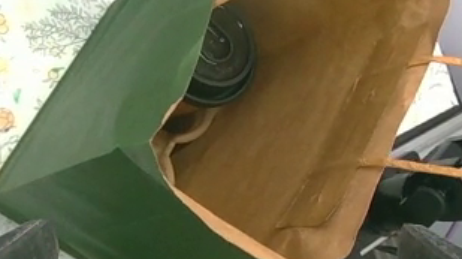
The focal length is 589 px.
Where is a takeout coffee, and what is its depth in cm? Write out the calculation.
Pixel: (220, 57)
Endpoints: (211, 107), (240, 20)
Size in the image = √((240 - 211)² + (107 - 20)²) = 92 px
Real size ≈ 7.0 cm
Depth = focal length × real size / size in the image = 589 × 7.0 / 92 = 44.8 cm
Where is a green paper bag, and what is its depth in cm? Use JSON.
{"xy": [108, 132], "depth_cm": 25.8}
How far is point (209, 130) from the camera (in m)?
0.474
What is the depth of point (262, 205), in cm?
35.8
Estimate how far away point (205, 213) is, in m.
0.250
